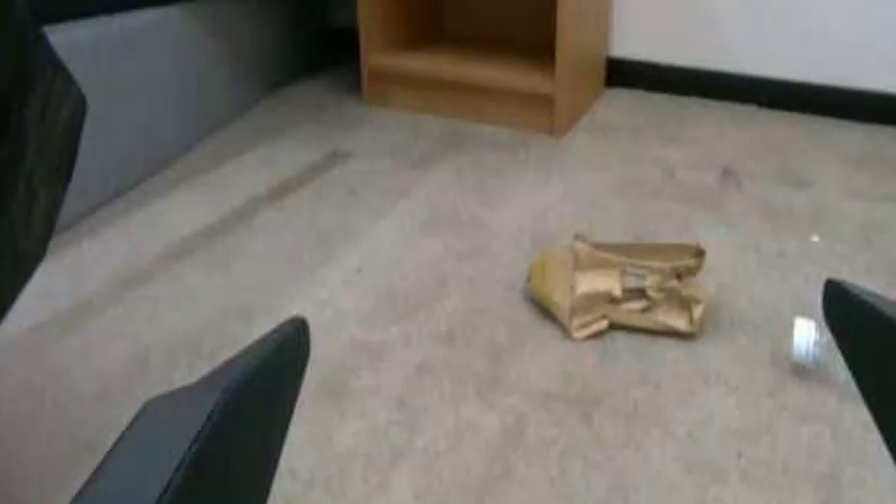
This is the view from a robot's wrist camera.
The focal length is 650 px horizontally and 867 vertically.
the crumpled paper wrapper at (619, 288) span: 17.5 cm.
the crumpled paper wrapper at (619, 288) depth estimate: 64.1 cm.
